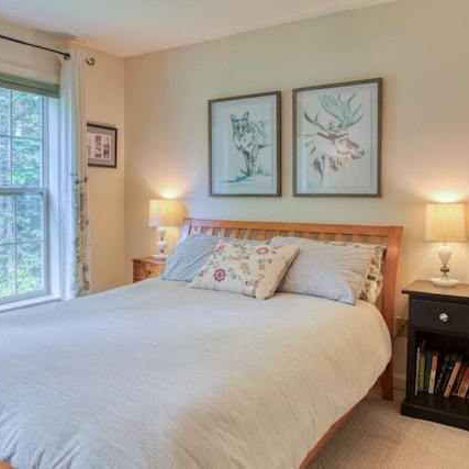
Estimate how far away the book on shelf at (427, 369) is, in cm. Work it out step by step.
Endpoints: (429, 351), (426, 391)
Real size ~ 23.8 cm
Size in pixels = sqrt((429 - 426)**2 + (391 - 351)**2) = 40 px
Focal length ~ 490 px
Distance from the camera = focal length * real size / size in pixels = 490 * 23.8 / 40 = 291.6 cm
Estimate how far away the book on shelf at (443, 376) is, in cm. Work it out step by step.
Endpoints: (450, 354), (437, 394)
Real size ~ 25.0 cm
Size in pixels = sqrt((450 - 437)**2 + (394 - 354)**2) = 42 px
Distance from the camera = focal length * real size / size in pixels = 490 * 25.0 / 42 = 291.7 cm
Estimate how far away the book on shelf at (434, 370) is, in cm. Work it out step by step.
Endpoints: (436, 351), (430, 393)
Real size ~ 25.2 cm
Size in pixels = sqrt((436 - 430)**2 + (393 - 351)**2) = 42 px
Distance from the camera = focal length * real size / size in pixels = 490 * 25.2 / 42 = 294.0 cm
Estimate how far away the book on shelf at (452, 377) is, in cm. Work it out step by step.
Endpoints: (460, 356), (445, 397)
Real size ~ 25.0 cm
Size in pixels = sqrt((460 - 445)**2 + (397 - 356)**2) = 44 px
Distance from the camera = focal length * real size / size in pixels = 490 * 25.0 / 44 = 278.4 cm
